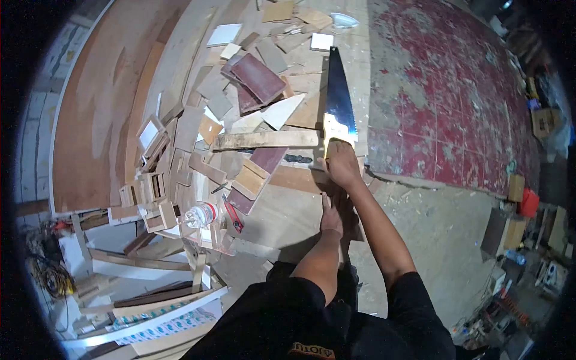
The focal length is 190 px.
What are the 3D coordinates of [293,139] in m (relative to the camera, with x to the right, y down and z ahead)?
(-0.017, -0.152, 0.591)

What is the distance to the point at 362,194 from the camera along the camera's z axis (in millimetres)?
439

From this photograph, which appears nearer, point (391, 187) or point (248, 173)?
point (248, 173)

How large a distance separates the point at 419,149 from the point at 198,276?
2239 millimetres

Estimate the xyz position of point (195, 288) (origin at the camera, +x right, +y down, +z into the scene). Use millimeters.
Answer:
(-1062, 1056, 1483)

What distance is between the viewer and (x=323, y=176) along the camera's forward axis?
0.62 m

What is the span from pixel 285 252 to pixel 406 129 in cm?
110.5

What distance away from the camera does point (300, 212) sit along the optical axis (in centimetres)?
61.1

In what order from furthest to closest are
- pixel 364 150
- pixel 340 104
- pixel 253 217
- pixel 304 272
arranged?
pixel 253 217 → pixel 364 150 → pixel 340 104 → pixel 304 272

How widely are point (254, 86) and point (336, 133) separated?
0.31m

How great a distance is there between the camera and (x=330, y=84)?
19.91 inches

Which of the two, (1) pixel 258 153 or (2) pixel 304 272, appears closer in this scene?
(2) pixel 304 272

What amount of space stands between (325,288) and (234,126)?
58.4 centimetres

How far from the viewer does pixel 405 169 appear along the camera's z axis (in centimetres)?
112.2

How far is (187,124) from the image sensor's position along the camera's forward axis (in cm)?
65.8

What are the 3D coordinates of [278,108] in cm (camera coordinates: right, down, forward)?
(-6.7, -27.1, 59.8)

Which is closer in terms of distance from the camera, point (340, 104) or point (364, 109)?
point (340, 104)

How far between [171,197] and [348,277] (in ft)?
2.76

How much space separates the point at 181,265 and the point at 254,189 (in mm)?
1612

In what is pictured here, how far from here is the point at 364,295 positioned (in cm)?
131.0

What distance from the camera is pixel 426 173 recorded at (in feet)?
3.65

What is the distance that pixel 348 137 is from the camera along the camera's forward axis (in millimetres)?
515

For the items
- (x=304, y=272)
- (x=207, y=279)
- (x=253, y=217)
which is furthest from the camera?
(x=207, y=279)
